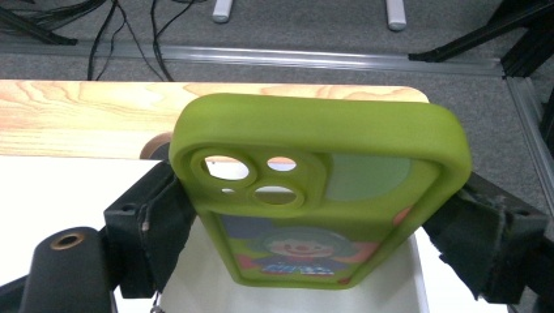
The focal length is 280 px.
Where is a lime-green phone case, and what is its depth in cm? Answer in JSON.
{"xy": [354, 166], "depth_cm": 6.6}
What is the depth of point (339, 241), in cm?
10.1
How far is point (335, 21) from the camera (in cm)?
121.6
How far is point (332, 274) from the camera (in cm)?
15.6
